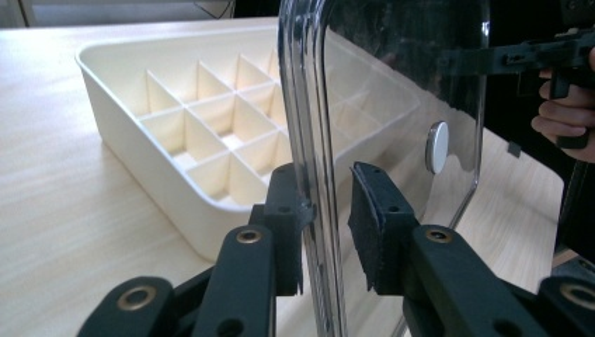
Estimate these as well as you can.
Which one is closer to the lens, the spot at pixel (178, 170) or the spot at pixel (24, 17), in this image?
The spot at pixel (178, 170)
Depth estimate for the spot at pixel (44, 275), please. [inches]
Around 7.4 inches
The spot at pixel (267, 273) or the spot at pixel (256, 98): which one is farther away from the camera?
The spot at pixel (256, 98)
Which one is less deep in the scene, the spot at pixel (334, 70) or the spot at pixel (187, 132)?
The spot at pixel (334, 70)
